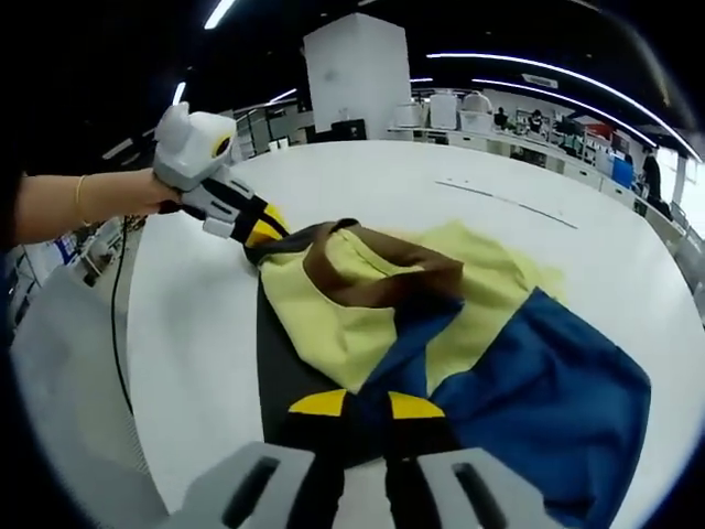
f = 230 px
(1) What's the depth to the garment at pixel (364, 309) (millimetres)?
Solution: 142
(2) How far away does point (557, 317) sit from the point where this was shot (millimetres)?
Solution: 106
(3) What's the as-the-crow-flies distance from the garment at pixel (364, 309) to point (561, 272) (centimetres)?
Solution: 21.3
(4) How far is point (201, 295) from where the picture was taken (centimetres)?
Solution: 22.0
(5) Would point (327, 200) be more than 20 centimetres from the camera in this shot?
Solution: Yes.
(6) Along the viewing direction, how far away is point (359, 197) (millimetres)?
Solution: 375
